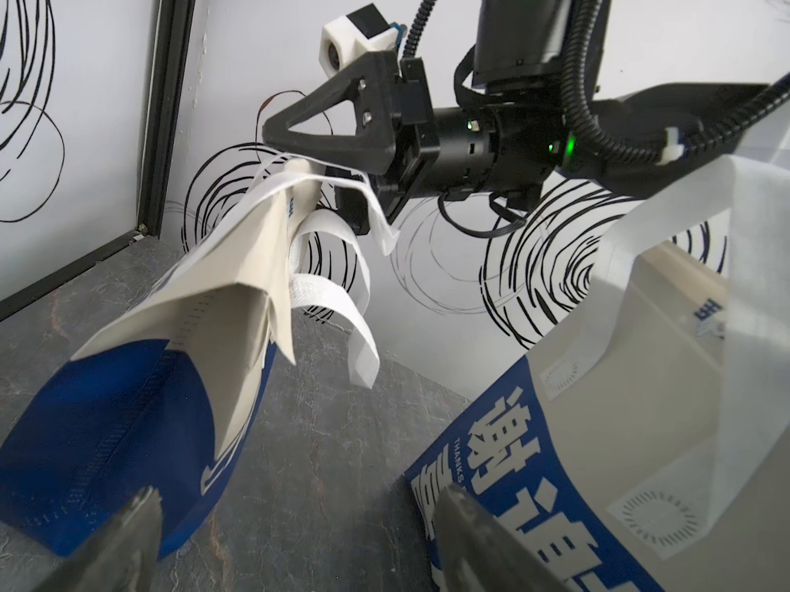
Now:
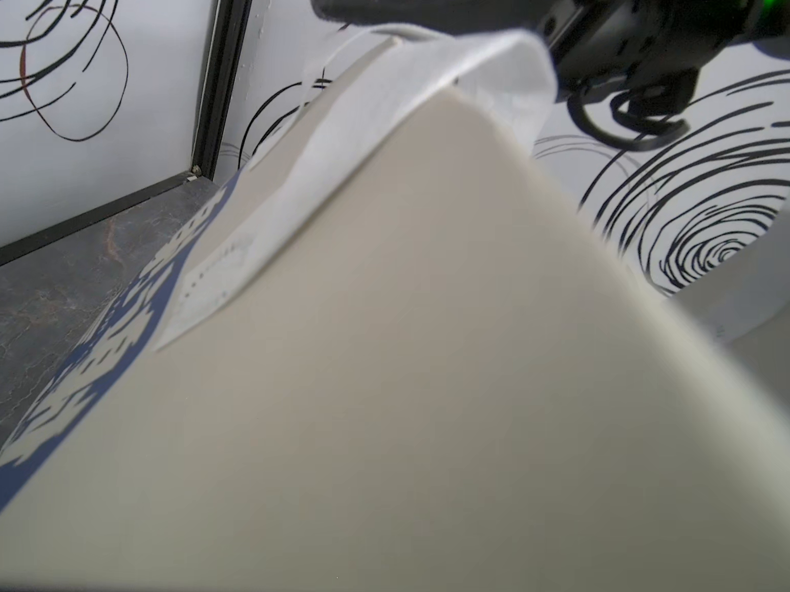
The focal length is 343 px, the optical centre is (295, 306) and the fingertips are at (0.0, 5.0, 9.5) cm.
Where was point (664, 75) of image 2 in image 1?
[518, 185]
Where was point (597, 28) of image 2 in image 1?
[430, 167]
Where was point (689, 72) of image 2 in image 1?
[533, 185]
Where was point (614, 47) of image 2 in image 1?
[462, 171]
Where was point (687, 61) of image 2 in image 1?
[529, 179]
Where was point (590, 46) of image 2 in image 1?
[439, 165]
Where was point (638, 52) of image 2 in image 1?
[481, 175]
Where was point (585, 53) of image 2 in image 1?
[437, 170]
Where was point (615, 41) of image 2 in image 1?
[461, 168]
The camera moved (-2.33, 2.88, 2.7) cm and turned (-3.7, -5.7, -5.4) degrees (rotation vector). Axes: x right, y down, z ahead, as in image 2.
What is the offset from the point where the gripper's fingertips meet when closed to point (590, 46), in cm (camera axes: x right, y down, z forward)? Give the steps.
In image 1: (439, 165)
Lens distortion: small
Corrected for the turn = (439, 165) rotated by (3.7, 5.7, 5.4) degrees = (501, 147)
Shift in y = 147 − 46 = 101 px
Pixels from centre = 147 − 306 = -159 px
Depth = (focal length × move down − pixels from centre × move ahead) / shift = (343 × 2.88 − (-159) × 2.7) / 101 = (987.84 − (-429.3)) / 101 = 1417.14 / 101 = 14.0 cm
Right of the camera ≈ 12.1 cm
Down from the camera ≈ -9.9 cm
Offset = (right, down, depth) − fingertips = (12.1, -9.9, 14.0) − (0.0, 5.0, 9.5) = (12.1, -14.9, 4.5) cm
Between the fingers? no
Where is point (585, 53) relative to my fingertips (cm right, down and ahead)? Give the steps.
In image 1: (437, 170)
Lens distortion: small
Corrected for the turn = (437, 170) rotated by (3.7, 5.7, 5.4) degrees = (498, 153)
Shift in y = 153 − 53 = 100 px
Pixels from centre = 153 − 306 = -153 px
Depth = (focal length × move down − pixels from centre × move ahead) / shift = (343 × 2.88 − (-153) × 2.7) / 100 = (987.84 − (-413.1)) / 100 = 1400.94 / 100 = 14.0 cm
Right of the camera ≈ 11.9 cm
Down from the camera ≈ -9.7 cm
Offset = (right, down, depth) − fingertips = (11.9, -9.7, 14.0) − (0.0, 5.0, 9.5) = (11.9, -14.7, 4.5) cm
Between the fingers? no
